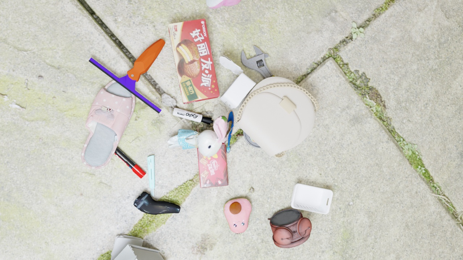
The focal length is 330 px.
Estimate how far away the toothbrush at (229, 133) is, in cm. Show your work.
Edges: (230, 111), (229, 152)
Actual size across the view ≈ 13.1 cm
Apparent size = sqrt((230 - 229)^2 + (152 - 111)^2) = 41 px
Depth = focal length * actual size / apparent size = 330 * 13.1 / 41 = 105.4 cm
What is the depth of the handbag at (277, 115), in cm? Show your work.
Edges: (302, 87), (255, 143)
Actual size across the view ≈ 21.7 cm
Apparent size = sqrt((302 - 255)^2 + (143 - 87)^2) = 73 px
Depth = focal length * actual size / apparent size = 330 * 21.7 / 73 = 98.1 cm
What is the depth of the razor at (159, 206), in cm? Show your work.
Edges: (138, 196), (178, 213)
Actual size across the view ≈ 13.1 cm
Apparent size = sqrt((178 - 138)^2 + (213 - 196)^2) = 43 px
Depth = focal length * actual size / apparent size = 330 * 13.1 / 43 = 100.5 cm
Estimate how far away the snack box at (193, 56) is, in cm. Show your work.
Edges: (186, 20), (201, 100)
Actual size across the view ≈ 24.3 cm
Apparent size = sqrt((201 - 186)^2 + (100 - 20)^2) = 81 px
Depth = focal length * actual size / apparent size = 330 * 24.3 / 81 = 99.0 cm
